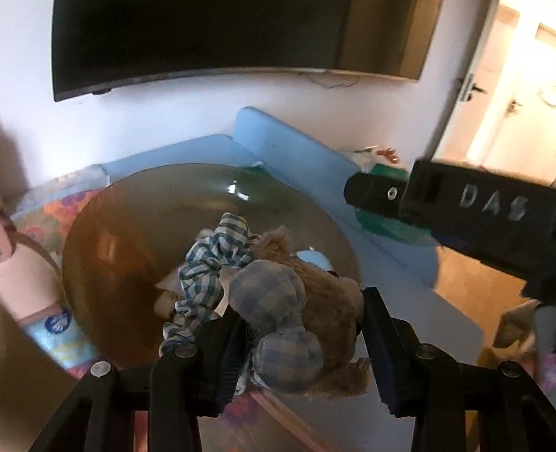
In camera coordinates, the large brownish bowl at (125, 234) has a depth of 27.2 cm.
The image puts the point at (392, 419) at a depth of 21.7 cm.
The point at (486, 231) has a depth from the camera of 6.8 cm.
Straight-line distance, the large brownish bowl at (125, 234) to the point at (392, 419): 31.3 cm.
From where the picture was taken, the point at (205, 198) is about 35.4 cm away.
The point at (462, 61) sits 114.0 cm from the camera.
